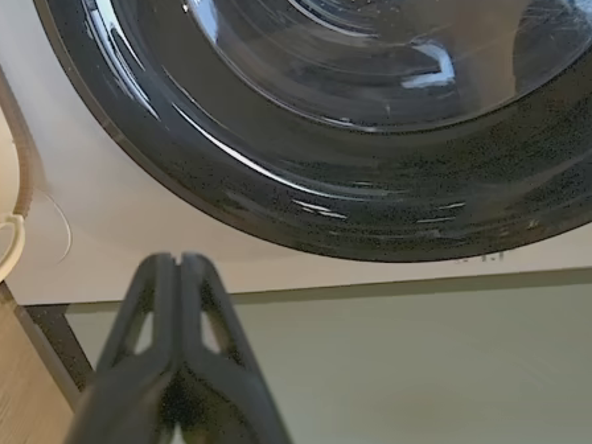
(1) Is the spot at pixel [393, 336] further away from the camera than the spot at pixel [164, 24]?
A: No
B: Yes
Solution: B
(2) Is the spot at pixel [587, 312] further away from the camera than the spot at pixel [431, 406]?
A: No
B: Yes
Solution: A
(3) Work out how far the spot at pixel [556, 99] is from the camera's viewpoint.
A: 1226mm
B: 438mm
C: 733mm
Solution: B
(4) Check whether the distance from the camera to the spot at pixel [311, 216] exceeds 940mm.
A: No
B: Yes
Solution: A
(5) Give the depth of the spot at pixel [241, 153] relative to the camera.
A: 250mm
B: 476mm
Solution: B
